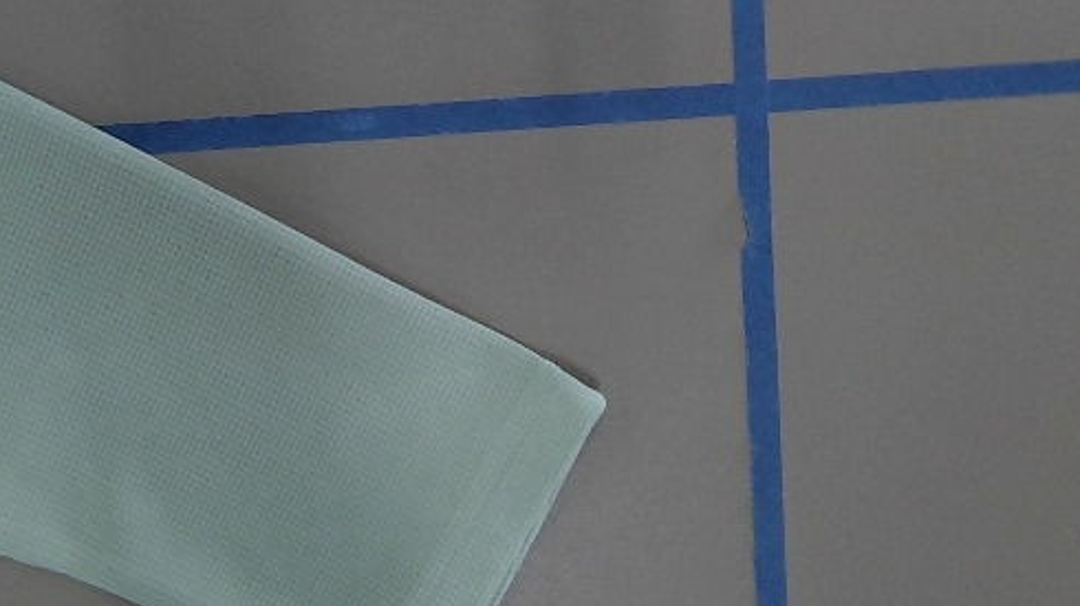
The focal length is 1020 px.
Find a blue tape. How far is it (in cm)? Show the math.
Pixel: (697, 100)
Edge pixels: (123, 139), (732, 99)
Apparent size = √((732 - 123)² + (139 - 99)²) = 610 px
Actual size ≈ 19.0 cm
Distance from the camera = focal length × actual size / apparent size = 1020 × 19.0 / 610 = 31.8 cm
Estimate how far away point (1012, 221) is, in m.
0.32
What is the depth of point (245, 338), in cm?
32.3
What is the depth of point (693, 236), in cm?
31.9
